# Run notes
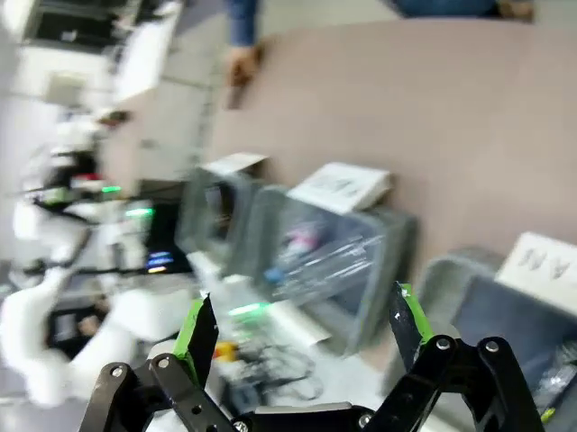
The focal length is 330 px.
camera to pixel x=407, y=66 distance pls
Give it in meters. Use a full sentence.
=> Pixel x=407, y=66 has a depth from the camera of 0.450 m.
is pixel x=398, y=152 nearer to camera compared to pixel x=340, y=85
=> Yes.
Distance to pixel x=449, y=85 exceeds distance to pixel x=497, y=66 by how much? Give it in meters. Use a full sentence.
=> With pixel x=497, y=66 set to zero depth, pixel x=449, y=85 sits at 0.061 m.
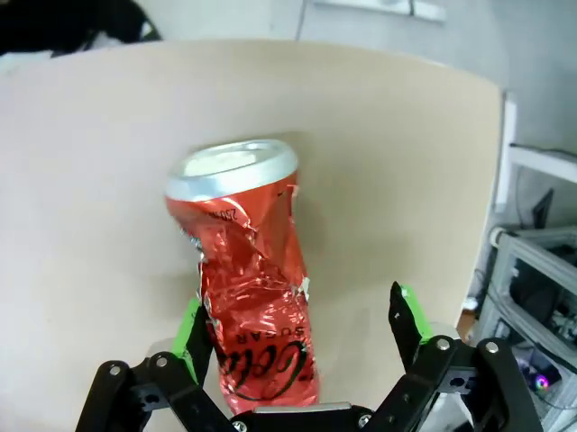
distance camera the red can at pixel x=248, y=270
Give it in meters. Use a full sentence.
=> The camera is separated from the red can at pixel x=248, y=270 by 0.105 m.
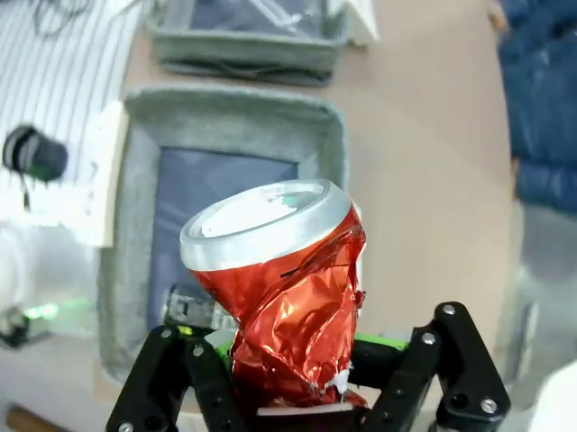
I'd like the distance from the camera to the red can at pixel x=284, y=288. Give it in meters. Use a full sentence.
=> The red can at pixel x=284, y=288 lies at roughly 0.100 m from the camera.
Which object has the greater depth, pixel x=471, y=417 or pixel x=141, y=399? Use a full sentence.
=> Out of pixel x=471, y=417 and pixel x=141, y=399, the one further from the camera is pixel x=141, y=399.
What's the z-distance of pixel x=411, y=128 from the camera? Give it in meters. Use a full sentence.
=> Measured from the camera, pixel x=411, y=128 is 0.403 m away.
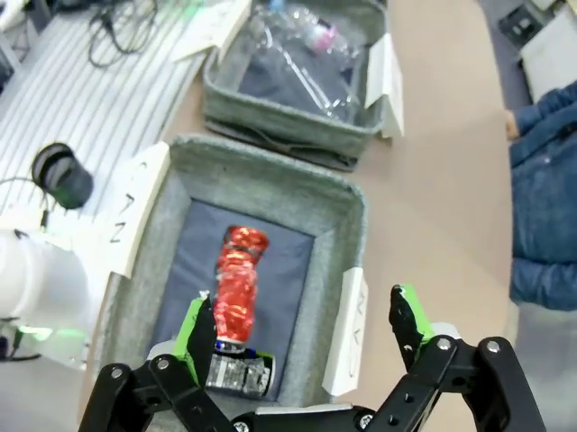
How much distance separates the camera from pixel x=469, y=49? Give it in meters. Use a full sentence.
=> Judging by eye, pixel x=469, y=49 is 0.592 m from the camera.
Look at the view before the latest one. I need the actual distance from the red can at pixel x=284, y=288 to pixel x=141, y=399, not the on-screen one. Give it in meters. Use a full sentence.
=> Taking depth into account, the red can at pixel x=284, y=288 and pixel x=141, y=399 are 0.058 m apart.
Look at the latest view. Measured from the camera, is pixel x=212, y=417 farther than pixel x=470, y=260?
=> No.
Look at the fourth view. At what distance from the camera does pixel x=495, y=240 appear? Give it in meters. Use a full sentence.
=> Pixel x=495, y=240 sits 0.427 m from the camera.
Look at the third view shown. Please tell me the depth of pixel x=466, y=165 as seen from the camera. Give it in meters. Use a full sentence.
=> The picture puts pixel x=466, y=165 at a depth of 0.400 m.
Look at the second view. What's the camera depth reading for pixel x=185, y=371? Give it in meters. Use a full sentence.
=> Pixel x=185, y=371 has a depth from the camera of 0.092 m.
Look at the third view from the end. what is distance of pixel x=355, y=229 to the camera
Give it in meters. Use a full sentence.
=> Relative to the camera, pixel x=355, y=229 sits at a depth of 0.149 m.
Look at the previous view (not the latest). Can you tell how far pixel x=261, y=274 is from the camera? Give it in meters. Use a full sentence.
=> Looking through the camera, pixel x=261, y=274 is about 0.102 m away.
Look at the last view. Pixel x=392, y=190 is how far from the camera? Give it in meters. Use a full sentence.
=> The distance between the lens and pixel x=392, y=190 is 0.445 m.
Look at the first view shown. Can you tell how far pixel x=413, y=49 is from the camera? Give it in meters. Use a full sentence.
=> The depth at pixel x=413, y=49 is 0.436 m.
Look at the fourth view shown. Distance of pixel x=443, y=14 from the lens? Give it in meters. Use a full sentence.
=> The depth of pixel x=443, y=14 is 0.629 m.
